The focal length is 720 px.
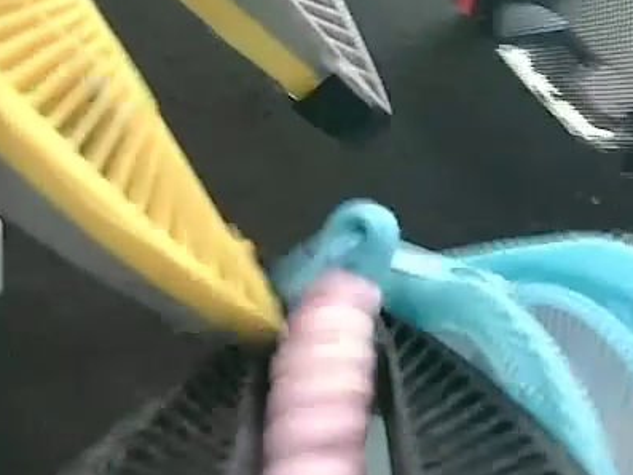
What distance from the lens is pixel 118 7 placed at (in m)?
0.542

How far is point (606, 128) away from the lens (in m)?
0.596

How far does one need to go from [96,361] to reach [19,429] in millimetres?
43

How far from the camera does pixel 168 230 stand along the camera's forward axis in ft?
0.402

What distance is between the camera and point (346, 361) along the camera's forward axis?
0.111m

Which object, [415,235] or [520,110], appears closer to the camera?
[415,235]

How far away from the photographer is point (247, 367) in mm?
108

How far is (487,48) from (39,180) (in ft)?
2.174

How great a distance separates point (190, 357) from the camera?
35.1 centimetres

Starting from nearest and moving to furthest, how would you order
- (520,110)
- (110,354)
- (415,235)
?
(110,354) → (415,235) → (520,110)

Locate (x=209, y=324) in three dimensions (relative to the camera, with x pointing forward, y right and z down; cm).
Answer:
(13.2, -1.9, 1.5)

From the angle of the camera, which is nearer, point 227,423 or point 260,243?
point 227,423

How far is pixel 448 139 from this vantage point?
0.561 m

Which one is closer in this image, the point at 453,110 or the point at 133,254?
the point at 133,254

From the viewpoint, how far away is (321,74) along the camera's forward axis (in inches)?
6.56

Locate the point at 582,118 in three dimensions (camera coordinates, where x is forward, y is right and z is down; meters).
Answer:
(0.613, 0.233, -0.104)

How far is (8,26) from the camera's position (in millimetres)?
104

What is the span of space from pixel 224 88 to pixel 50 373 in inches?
9.88

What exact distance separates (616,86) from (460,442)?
1.817 feet

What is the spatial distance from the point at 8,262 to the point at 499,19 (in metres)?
0.472

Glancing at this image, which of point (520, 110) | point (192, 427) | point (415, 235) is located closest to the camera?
point (192, 427)

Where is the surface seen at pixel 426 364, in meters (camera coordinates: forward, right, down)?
(0.110, 0.017, 0.019)

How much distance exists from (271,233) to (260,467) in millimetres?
324
